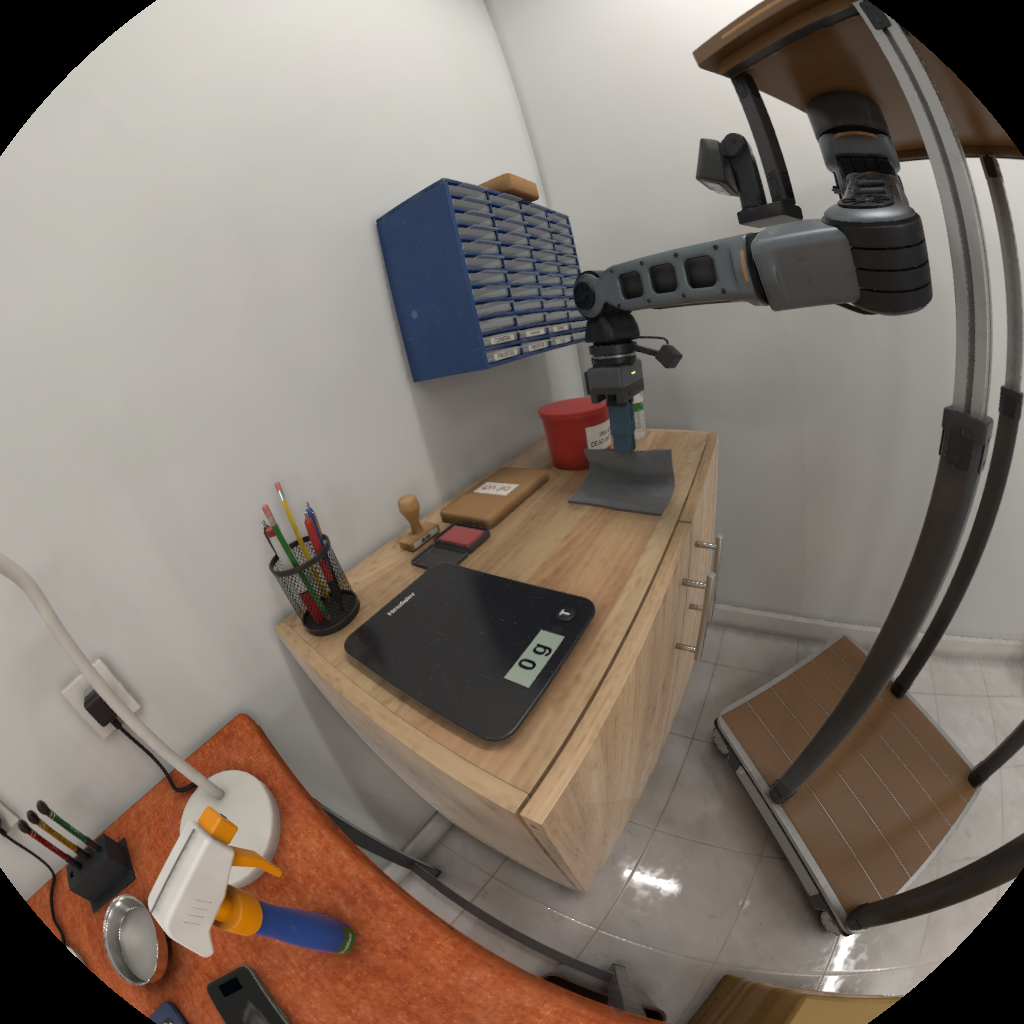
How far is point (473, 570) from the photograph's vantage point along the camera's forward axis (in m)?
0.433

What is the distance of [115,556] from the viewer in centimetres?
24.9

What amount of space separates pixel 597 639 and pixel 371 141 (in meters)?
0.837

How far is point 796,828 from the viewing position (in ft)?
1.430

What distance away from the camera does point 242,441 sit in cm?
37.8

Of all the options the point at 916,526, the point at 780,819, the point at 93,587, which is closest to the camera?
the point at 93,587

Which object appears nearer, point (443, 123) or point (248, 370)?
point (248, 370)

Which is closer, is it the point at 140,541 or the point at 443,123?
the point at 140,541

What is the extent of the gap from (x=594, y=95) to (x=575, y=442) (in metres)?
1.055

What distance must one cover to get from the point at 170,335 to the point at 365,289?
0.304 meters

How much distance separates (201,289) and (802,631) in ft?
5.653

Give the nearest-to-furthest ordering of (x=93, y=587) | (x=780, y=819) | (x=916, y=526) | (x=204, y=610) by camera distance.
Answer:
(x=93, y=587), (x=204, y=610), (x=780, y=819), (x=916, y=526)

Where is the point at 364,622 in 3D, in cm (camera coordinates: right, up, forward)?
(-16.3, -12.2, 38.1)

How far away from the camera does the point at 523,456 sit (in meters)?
0.812

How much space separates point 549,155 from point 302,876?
59.12 inches

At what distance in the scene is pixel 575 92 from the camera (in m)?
0.576

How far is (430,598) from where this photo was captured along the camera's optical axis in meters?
0.400

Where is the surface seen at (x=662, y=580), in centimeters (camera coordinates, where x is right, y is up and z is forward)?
(16.1, -7.3, 37.6)

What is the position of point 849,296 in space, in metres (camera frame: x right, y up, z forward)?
(0.290, 0.185, 0.190)

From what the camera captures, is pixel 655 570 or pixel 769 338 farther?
pixel 769 338

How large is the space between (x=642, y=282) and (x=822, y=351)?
0.714 m

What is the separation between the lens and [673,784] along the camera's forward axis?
2.484ft

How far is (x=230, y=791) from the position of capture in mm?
232
